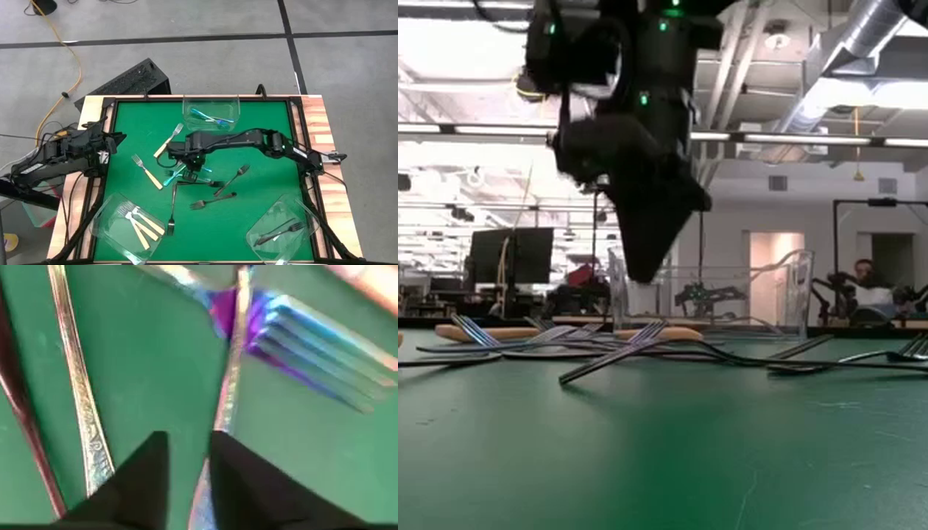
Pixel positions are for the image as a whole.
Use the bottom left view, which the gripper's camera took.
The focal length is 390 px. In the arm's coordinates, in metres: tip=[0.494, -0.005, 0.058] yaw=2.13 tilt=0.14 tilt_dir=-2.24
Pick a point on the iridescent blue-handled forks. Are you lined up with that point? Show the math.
Iridescent blue-handled forks: at (288, 334)
Where the gripper would land: (177, 394)
Gap right in the picture ≈ 0.045 m
Gap up in the picture ≈ 0.026 m
Picture right, in the arm's axes = (cos(yaw), sin(yaw)) = (cos(2.13), sin(2.13)) = (-0.531, 0.848)
Picture up, in the arm's axes = (-sin(yaw), cos(yaw)) = (-0.848, -0.531)
Move = gap right × picture right + gap up × picture up = 0.045 × (-0.531, 0.848) + 0.026 × (-0.848, -0.531) = (-0.046, 0.024) m
Target = tip + move = (0.494, -0.005) + (-0.046, 0.024) = (0.448, 0.019) m
Length of the move = √((-0.046)² + 0.024²) = 0.052 m
Lined up (within 0.02 m)? 0.052 ≥ 0.02, so no
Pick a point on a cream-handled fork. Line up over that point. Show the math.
Cream-handled fork: at (384, 279)
Where the gripper would land: (177, 394)
Gap right in the picture ≈ 0.079 m
Gap up in the picture ≈ 0.049 m
Picture right, in the arm's axes = (cos(yaw), sin(yaw)) = (cos(2.13), sin(2.13)) = (-0.531, 0.848)
Picture up, in the arm's axes = (-sin(yaw), cos(yaw)) = (-0.848, -0.531)
Move = gap right × picture right + gap up × picture up = 0.079 × (-0.531, 0.848) + 0.049 × (-0.848, -0.531) = (-0.084, 0.041) m
Target = tip + move = (0.494, -0.005) + (-0.084, 0.041) = (0.410, 0.036) m
Length of the move = √((-0.084)² + 0.041²) = 0.093 m
Lined up before moving (within 0.02 m)? 0.093 ≥ 0.02, so no
